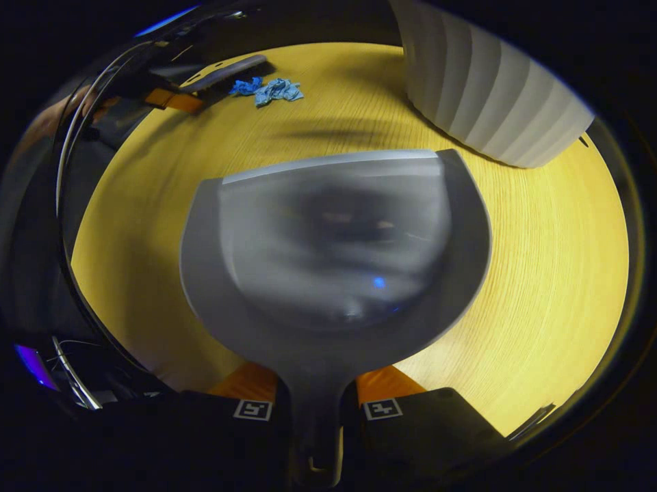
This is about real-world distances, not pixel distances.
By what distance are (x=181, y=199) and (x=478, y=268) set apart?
26.4 cm

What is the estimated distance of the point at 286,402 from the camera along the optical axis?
7.1cm

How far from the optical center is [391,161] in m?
0.15

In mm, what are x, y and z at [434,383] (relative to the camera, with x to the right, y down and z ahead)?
(75, 105, 108)

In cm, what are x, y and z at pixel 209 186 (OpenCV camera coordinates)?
(-10.0, -5.8, 15.9)

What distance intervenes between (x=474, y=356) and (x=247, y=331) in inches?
6.22

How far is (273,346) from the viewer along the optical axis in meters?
0.12

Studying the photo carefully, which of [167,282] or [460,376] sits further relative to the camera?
[167,282]

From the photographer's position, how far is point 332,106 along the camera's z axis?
181 mm

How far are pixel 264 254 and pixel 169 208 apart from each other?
0.14 meters

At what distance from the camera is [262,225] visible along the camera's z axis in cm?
16.0

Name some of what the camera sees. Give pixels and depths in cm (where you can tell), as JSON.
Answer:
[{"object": "ribbed white garbage bin", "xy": [488, 89]}, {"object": "dustpan", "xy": [336, 253], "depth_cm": 14.9}, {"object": "broom", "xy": [222, 70]}, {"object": "desktop", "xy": [544, 274]}]

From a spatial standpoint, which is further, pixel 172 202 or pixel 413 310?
pixel 172 202

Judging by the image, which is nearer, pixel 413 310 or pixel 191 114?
pixel 413 310

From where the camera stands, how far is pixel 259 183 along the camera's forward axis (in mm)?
164

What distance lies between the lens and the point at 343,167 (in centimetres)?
15.5

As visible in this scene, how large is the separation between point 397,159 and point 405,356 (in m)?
0.15

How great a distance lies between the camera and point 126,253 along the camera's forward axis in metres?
0.19
